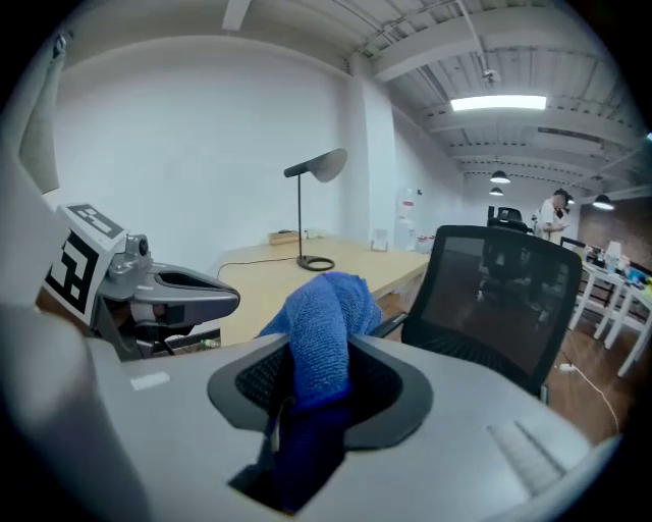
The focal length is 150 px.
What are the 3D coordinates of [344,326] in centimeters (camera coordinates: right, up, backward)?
(1.4, -4.4, -9.3)

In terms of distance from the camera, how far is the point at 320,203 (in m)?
1.49

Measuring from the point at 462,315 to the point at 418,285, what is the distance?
47.0 cm

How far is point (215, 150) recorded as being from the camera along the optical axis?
0.88m

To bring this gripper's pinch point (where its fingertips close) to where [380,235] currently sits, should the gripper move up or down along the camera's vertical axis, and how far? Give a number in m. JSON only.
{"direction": "up", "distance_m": 0.199}

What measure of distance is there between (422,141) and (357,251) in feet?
10.37

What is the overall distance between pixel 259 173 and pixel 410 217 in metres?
2.06

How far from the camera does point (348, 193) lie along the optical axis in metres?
1.63

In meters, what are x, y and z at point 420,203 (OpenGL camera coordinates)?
(1.878, 1.058, -2.593)

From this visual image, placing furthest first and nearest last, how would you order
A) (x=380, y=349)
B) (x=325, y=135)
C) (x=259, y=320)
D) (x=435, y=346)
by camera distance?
(x=325, y=135) → (x=435, y=346) → (x=259, y=320) → (x=380, y=349)

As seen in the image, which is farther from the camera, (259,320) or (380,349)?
(259,320)

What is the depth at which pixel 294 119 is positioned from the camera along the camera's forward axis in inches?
43.58

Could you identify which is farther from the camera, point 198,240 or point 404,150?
point 404,150

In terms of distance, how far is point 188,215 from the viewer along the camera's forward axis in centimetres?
89.9

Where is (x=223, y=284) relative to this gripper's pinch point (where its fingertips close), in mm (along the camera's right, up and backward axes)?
(-114, 20, -61)

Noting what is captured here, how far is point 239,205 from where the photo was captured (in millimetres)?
1092

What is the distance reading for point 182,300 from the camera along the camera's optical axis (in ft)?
0.35

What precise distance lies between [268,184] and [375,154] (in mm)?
1132

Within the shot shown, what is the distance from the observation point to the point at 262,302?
0.44m

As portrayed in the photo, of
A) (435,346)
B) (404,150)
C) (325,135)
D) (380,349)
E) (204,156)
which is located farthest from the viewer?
(404,150)

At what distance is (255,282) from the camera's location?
571 mm

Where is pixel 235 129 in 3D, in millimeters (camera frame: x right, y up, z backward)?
(-679, 1002, -900)

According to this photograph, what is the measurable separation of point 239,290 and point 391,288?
563 millimetres

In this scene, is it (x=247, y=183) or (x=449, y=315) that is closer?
(x=449, y=315)

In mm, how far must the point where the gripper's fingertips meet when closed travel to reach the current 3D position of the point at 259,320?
317

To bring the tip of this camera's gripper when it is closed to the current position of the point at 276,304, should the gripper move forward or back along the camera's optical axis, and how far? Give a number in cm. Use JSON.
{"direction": "forward", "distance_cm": 32.7}

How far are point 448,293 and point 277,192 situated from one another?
1.33m
